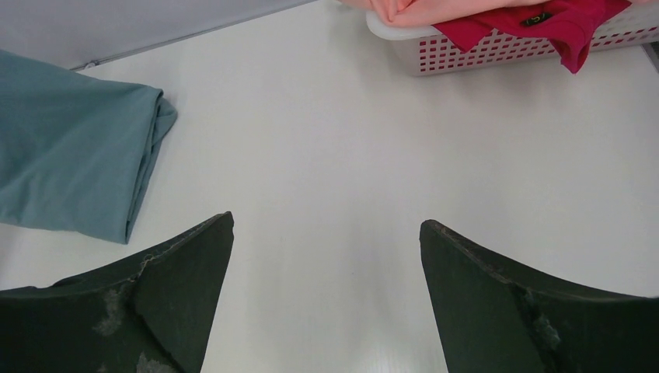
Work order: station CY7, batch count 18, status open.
What distance separates the basket at 497,50 from the camera? In inches, please. Use a full sentence.
The camera's distance to the basket at 497,50 comes out to 14.2 inches.
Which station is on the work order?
The work order lists station CY7.
depth from camera for point 636,78
In inches, please. Use a full sentence.
Seen from the camera, point 636,78 lies at a depth of 13.7 inches.
The teal t-shirt at 71,155 closer than 10 inches to the lens? Answer yes or no.
no
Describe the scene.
A white tabletop is seen from above, with two dark gripper fingers reaching in from the bottom corners. A folded teal cloth item lies at the left, and a white perforated basket holding pink and red fabric sits at the top right. The middle of the table is clear.
Pick the farther one: point 188,165 or point 193,255. Use a full sentence.
Of point 188,165 and point 193,255, the one with the larger depth is point 188,165.
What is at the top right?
A white basket of clothes
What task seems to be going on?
Folding laundry
